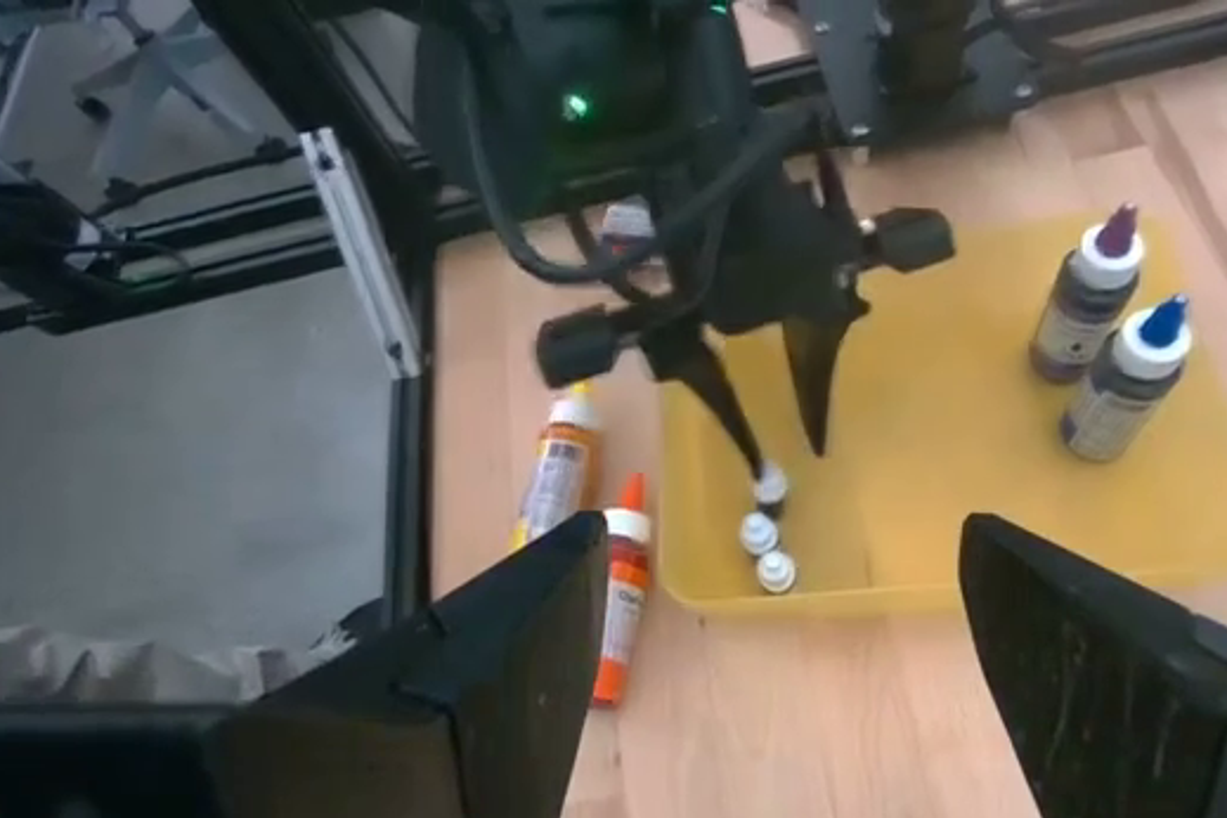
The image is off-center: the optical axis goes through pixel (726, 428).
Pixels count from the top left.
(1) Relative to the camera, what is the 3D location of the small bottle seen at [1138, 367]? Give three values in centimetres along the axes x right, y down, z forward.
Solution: 17.6, -2.3, 32.3
